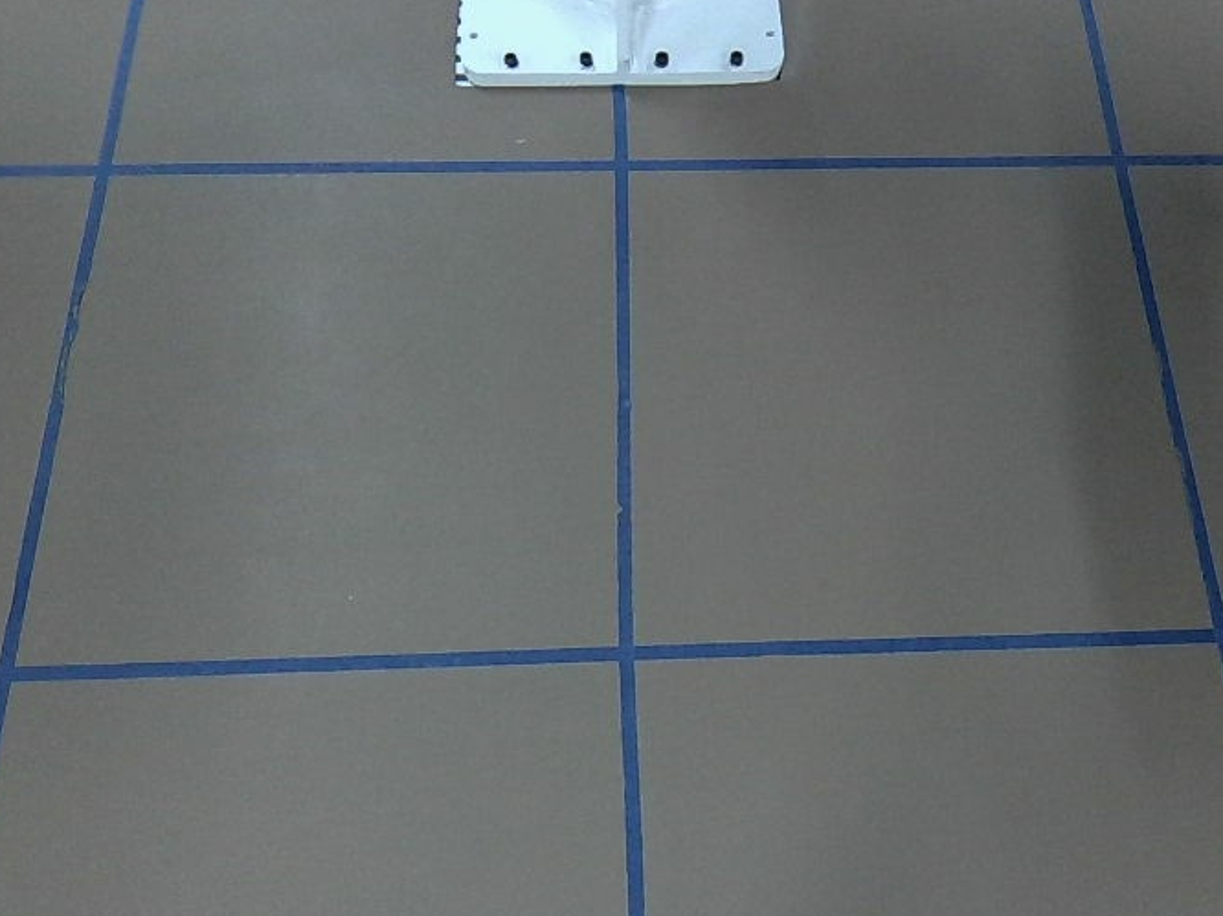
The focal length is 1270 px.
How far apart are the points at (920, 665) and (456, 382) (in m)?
0.385
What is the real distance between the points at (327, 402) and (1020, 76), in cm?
62.0
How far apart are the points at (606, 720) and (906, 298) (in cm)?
39.3
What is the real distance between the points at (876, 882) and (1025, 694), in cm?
16.0
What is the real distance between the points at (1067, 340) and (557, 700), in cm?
46.4
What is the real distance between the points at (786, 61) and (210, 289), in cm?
48.9
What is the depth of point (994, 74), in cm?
106.0
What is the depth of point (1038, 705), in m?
0.834
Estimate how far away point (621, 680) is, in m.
0.826
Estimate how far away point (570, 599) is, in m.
0.846
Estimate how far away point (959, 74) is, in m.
1.054
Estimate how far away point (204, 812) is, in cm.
77.9
